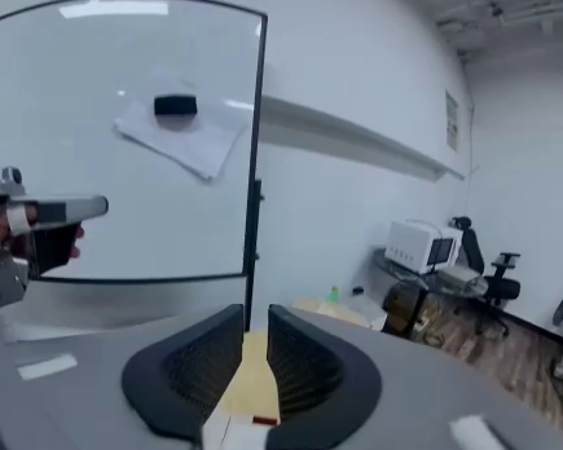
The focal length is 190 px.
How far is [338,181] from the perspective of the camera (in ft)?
3.79

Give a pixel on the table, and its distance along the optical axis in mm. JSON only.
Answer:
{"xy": [253, 375], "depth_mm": 388}

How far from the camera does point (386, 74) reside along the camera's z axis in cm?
97.8

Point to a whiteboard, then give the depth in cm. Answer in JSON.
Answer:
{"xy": [105, 136], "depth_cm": 36.2}

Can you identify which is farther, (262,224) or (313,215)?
(313,215)

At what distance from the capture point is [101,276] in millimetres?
436

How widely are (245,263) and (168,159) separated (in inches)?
15.79

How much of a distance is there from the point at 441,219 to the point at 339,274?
1.73 meters

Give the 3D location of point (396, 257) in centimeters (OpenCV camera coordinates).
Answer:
(74.1, 21.4, 117.9)

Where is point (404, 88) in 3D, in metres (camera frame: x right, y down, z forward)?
(0.877, -0.927, 1.084)

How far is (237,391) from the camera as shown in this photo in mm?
343

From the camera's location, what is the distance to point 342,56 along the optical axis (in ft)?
2.64

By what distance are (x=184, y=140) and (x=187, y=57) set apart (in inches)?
9.84

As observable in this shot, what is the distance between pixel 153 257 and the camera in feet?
1.65

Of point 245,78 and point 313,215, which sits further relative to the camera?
point 313,215

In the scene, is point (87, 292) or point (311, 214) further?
point (311, 214)

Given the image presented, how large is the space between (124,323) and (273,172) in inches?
42.11

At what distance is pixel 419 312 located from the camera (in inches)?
48.35

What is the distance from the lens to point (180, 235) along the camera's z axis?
0.53 m
